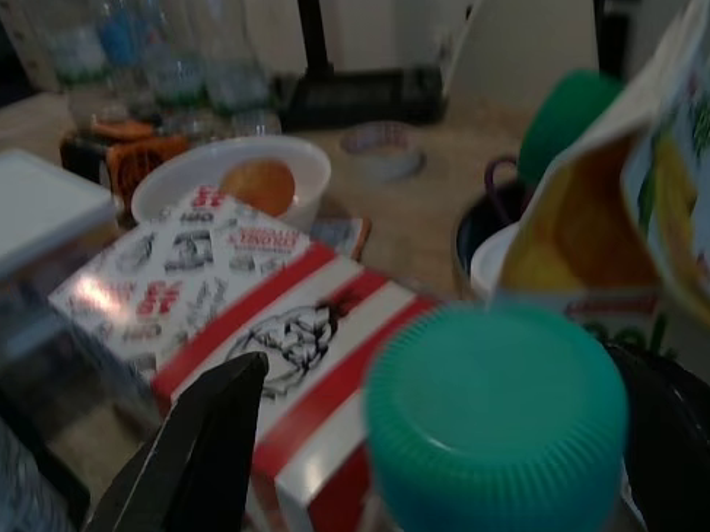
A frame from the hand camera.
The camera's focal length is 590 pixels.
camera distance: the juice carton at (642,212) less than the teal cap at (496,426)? no
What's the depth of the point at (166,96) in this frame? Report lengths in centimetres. 57.7 centimetres
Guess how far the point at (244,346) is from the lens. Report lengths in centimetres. 26.1 centimetres
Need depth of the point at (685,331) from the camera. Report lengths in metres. 0.129 metres
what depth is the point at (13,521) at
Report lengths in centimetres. 24.3 centimetres
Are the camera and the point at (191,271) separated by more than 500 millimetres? no
